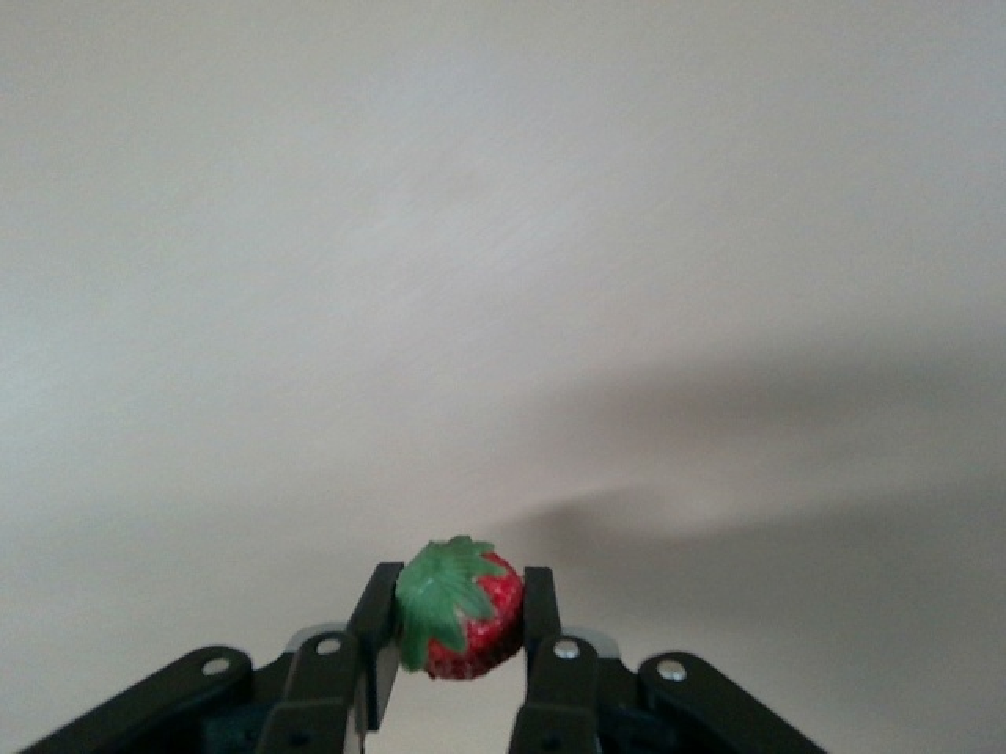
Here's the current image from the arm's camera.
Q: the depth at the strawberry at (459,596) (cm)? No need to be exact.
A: 13
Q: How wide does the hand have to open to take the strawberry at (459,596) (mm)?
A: 28
